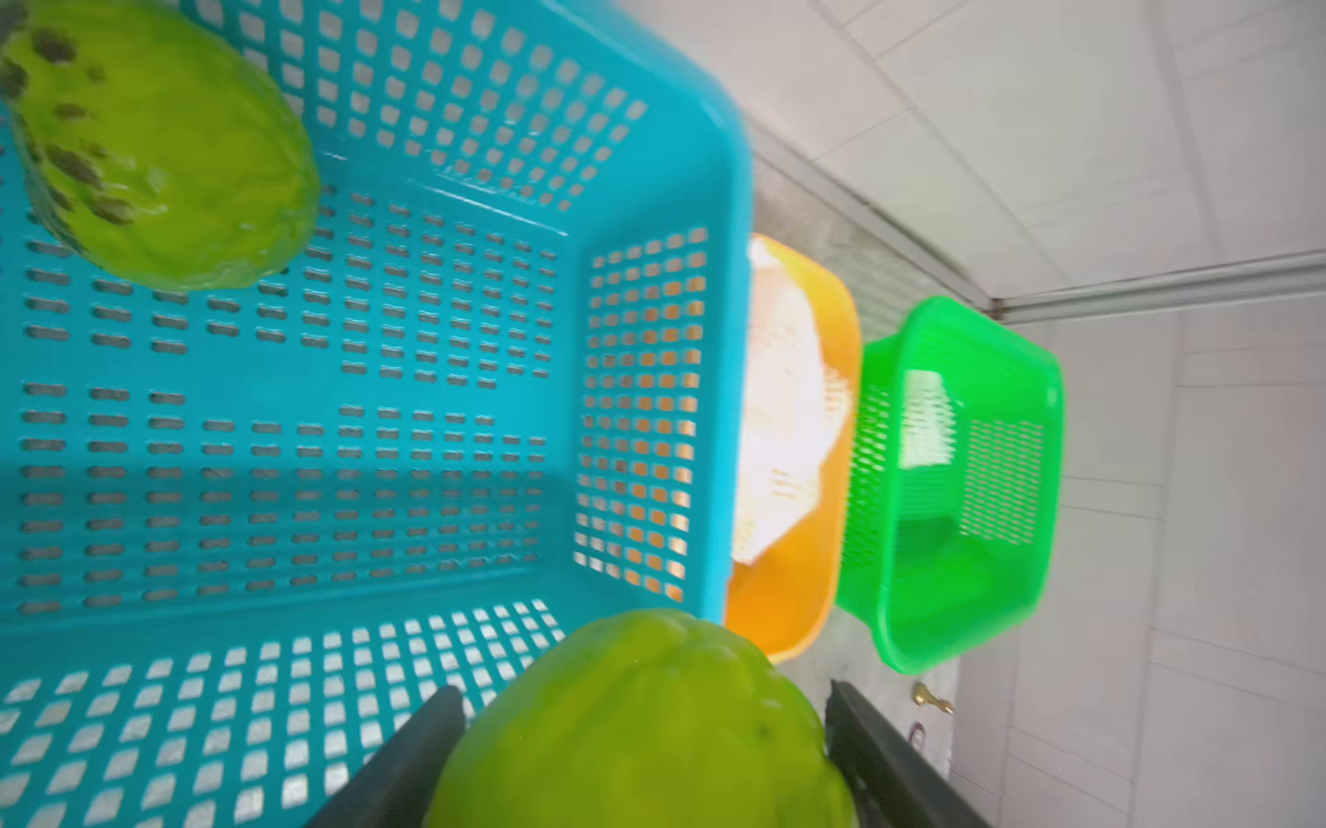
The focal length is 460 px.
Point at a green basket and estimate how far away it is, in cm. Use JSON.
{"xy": [987, 515], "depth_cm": 54.5}
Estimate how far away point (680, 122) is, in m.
0.195
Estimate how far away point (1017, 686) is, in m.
0.627
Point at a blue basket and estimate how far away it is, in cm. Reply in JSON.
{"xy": [347, 475], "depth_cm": 20.8}
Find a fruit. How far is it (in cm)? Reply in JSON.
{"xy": [159, 136], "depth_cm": 12.2}
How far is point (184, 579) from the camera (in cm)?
17.9
